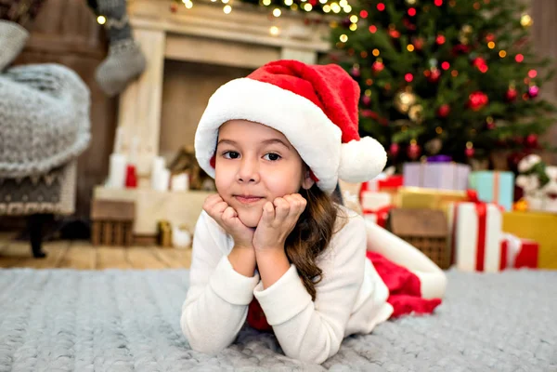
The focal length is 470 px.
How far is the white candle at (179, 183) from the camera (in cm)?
245.5
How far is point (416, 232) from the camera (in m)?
1.861
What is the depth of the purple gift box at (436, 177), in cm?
213.3
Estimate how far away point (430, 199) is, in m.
1.983
